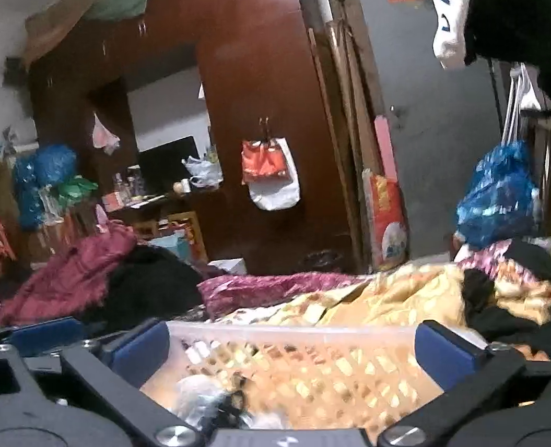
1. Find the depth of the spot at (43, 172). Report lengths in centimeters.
Estimated at 273.7 cm.
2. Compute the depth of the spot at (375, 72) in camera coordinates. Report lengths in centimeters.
Roughly 234.2 cm from the viewpoint.
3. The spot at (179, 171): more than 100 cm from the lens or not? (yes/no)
yes
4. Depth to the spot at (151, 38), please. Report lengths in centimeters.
About 245.6 cm from the camera.
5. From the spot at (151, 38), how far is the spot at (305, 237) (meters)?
Roughly 1.771 m in a straight line.
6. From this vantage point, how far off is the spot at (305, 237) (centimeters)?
Maybe 246.2 cm.
